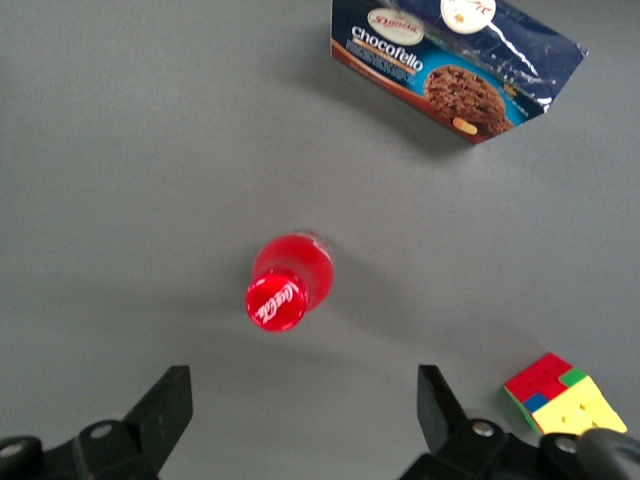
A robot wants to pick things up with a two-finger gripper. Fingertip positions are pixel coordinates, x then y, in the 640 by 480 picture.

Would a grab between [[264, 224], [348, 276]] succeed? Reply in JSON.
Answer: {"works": false, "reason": "slips"}

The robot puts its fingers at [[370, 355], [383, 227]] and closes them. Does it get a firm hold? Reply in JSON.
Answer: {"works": false, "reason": "misses"}

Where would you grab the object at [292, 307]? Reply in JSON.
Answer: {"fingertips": [[246, 254], [329, 305]]}

